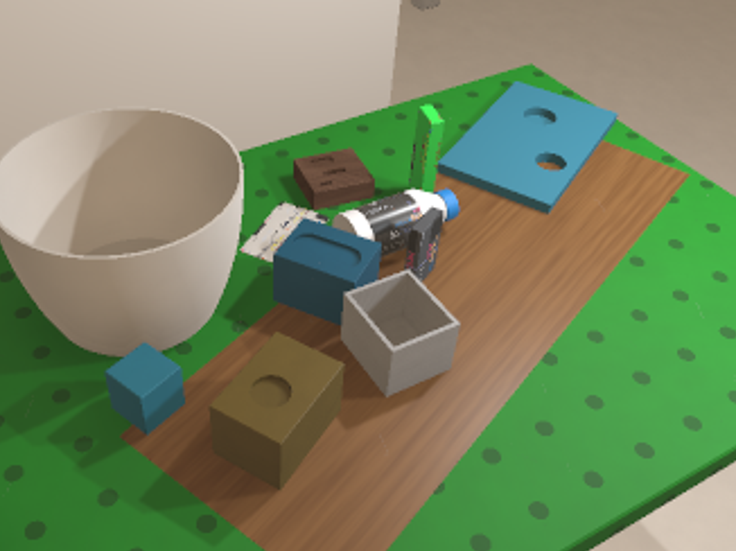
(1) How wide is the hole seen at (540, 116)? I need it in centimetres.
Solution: 3.7
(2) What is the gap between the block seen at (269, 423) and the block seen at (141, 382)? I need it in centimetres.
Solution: 4.6
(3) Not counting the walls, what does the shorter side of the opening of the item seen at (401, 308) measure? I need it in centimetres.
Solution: 5.6
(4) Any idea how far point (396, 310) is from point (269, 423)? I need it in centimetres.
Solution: 19.2
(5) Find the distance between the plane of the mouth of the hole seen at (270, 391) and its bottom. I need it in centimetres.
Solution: 0.5
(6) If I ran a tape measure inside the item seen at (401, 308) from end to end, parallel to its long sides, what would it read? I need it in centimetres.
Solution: 6.4
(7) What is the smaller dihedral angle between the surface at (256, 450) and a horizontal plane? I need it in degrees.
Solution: 90
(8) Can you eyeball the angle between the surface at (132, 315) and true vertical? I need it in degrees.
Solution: 11
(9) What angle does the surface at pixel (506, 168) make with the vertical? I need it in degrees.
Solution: 90
